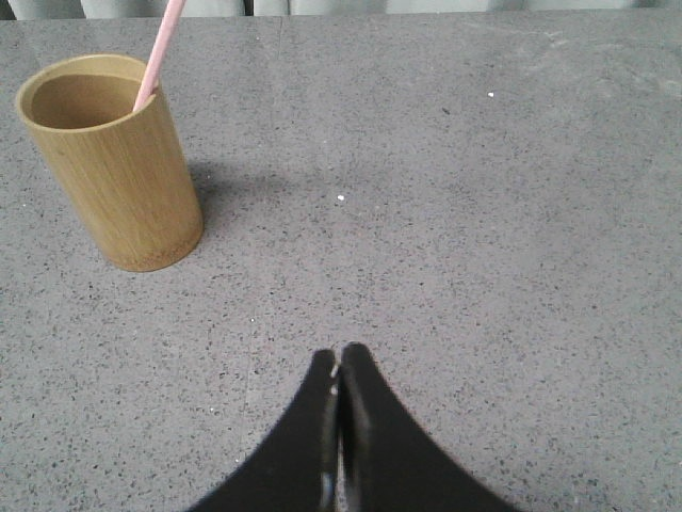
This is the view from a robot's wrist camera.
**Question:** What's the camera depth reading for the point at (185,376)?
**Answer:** 33.4cm

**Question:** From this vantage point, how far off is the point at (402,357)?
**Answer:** 34.2cm

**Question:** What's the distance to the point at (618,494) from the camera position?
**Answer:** 28.8cm

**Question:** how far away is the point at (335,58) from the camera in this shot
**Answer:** 56.8cm

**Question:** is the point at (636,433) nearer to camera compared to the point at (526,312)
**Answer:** yes

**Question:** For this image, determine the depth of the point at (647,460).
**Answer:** 30.0cm

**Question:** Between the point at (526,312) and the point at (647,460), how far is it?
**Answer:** 10.9cm

